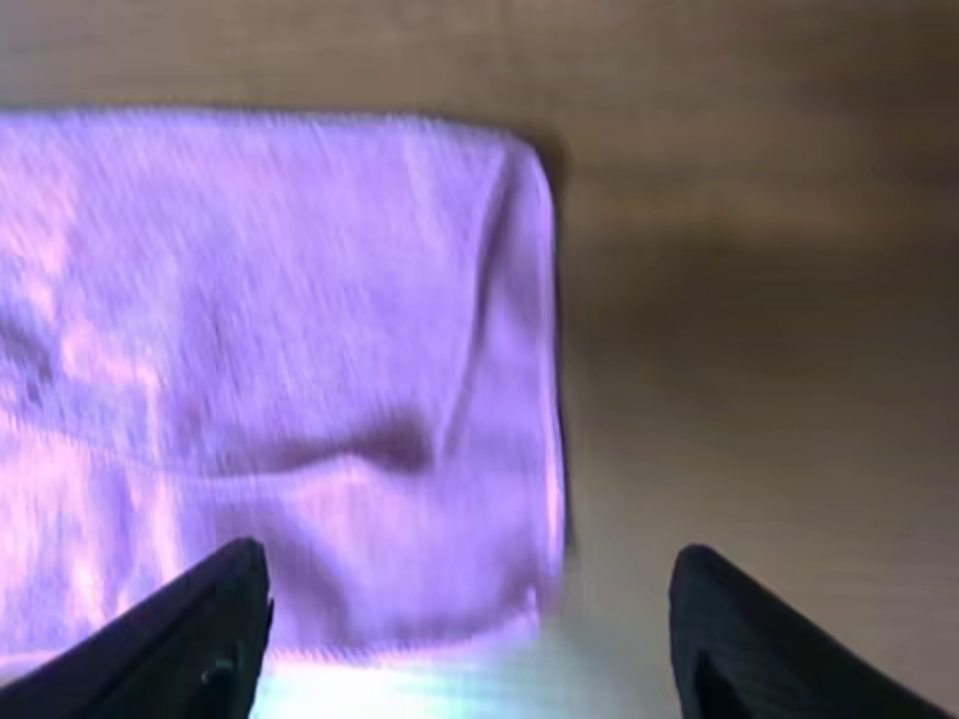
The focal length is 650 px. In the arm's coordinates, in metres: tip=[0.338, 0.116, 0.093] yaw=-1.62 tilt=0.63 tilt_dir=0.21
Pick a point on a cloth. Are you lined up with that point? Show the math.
Cloth: at (194, 316)
Spot straight below the gripper: (527, 532)
Gap right in the picture ≈ -0.108 m
Gap up in the picture ≈ 0.068 m
Picture right, in the arm's axes = (cos(yaw), sin(yaw)) = (cos(-1.62), sin(-1.62)) = (-0.049, -0.999)
Picture up, in the arm's axes = (-sin(yaw), cos(yaw)) = (0.999, -0.049)
Move = gap right · picture right + gap up · picture up = -0.108 · (-0.049, -0.999) + 0.068 · (0.999, -0.049) = (0.073, 0.105) m
New position = tip + move = (0.338, 0.116) + (0.073, 0.105) = (0.411, 0.221) m
Length of the move = √(0.073² + 0.105²) = 0.128 m
Lined up (within 0.02 m)? 0.128 ≥ 0.02, so no
